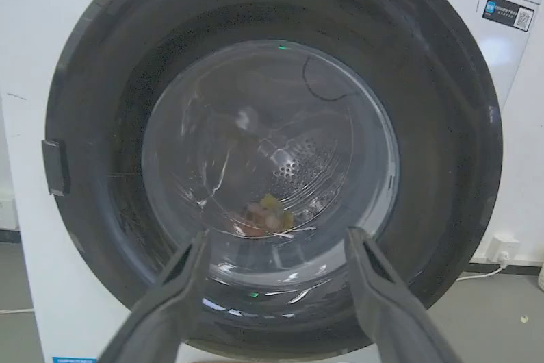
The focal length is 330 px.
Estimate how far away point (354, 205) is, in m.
0.495
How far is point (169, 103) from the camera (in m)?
0.405
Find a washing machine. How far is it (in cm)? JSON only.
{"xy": [263, 111], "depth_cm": 43.4}
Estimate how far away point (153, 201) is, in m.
0.455
